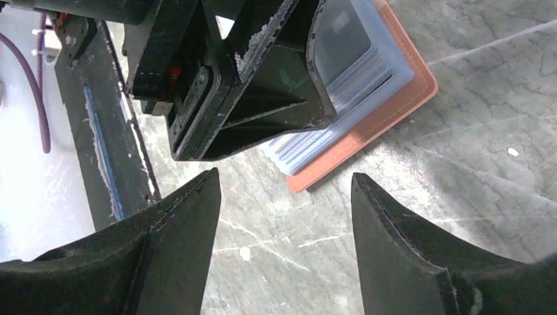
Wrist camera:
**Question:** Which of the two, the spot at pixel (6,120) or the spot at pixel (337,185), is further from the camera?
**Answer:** spot at pixel (6,120)

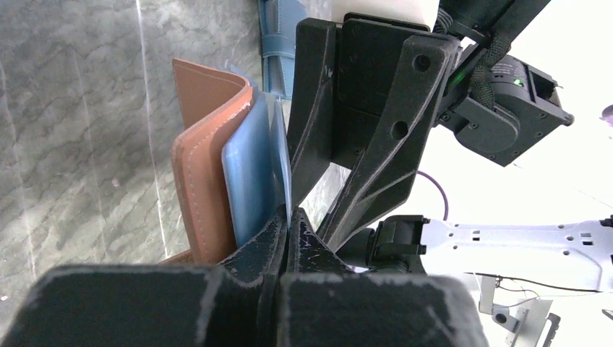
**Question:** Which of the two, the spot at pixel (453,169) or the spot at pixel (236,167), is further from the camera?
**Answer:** spot at pixel (453,169)

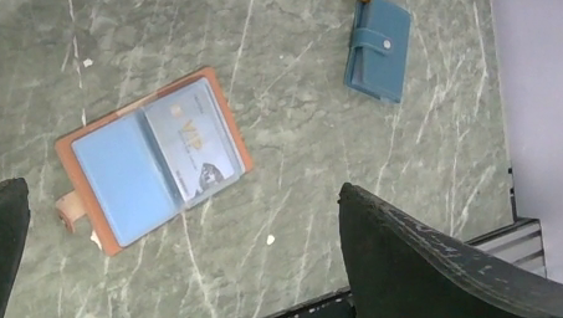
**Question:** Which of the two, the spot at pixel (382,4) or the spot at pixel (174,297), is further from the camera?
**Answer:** spot at pixel (382,4)

